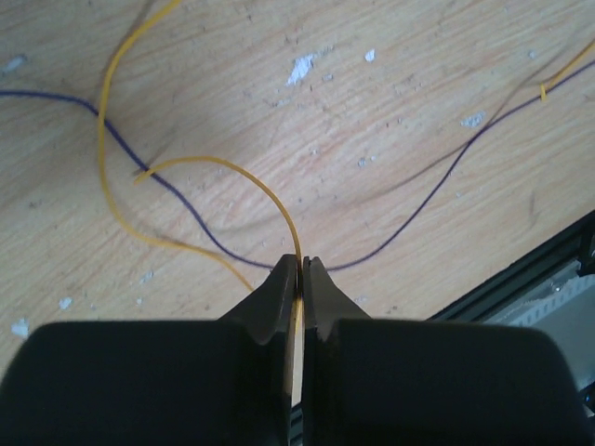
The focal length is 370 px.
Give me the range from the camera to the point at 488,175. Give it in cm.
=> 24.7 centimeters
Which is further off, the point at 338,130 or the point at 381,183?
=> the point at 381,183
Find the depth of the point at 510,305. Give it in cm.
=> 35.8 centimeters
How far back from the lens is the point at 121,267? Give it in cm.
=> 18.0 centimeters
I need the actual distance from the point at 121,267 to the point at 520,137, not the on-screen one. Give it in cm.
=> 25.3 centimeters
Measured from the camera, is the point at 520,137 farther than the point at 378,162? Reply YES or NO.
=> YES
